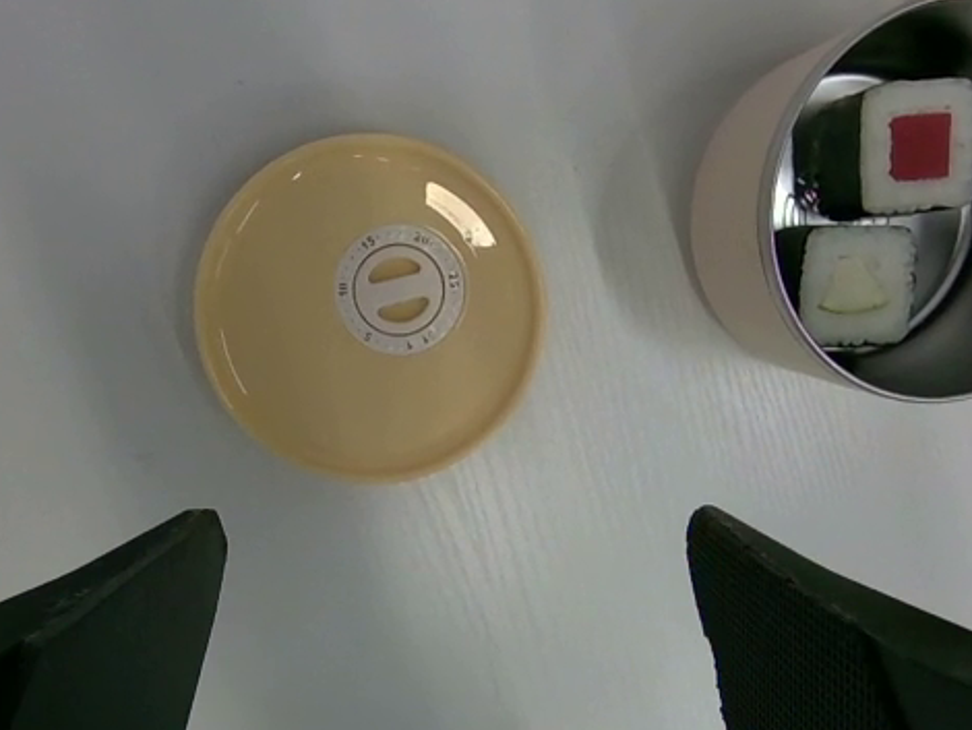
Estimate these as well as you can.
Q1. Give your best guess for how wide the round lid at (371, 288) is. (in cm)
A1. Around 11.3 cm, I'd say.

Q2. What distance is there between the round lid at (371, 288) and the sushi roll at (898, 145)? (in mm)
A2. Straight line: 177 mm.

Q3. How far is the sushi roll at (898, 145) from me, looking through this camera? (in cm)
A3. That's 25.8 cm.

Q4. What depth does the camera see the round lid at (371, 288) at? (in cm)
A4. 26.5 cm, roughly.

